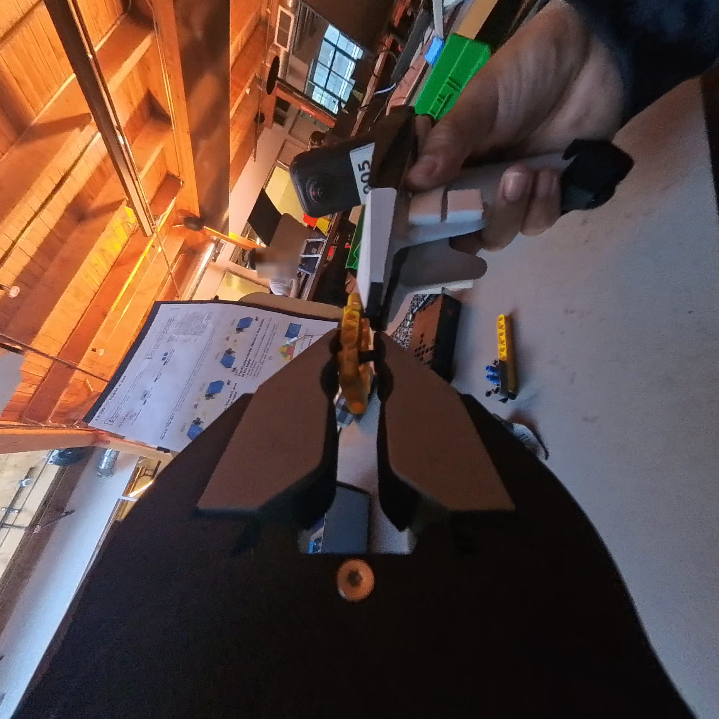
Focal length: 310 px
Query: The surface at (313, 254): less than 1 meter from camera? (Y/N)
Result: N
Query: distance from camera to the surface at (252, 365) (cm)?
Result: approximately 55.2 centimeters
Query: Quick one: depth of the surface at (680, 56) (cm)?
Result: approximately 15.6 centimeters
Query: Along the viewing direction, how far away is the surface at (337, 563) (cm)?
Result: approximately 5.1 centimeters
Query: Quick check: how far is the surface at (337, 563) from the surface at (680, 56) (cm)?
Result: approximately 26.7 centimeters
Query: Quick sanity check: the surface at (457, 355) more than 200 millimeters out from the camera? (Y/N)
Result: Y
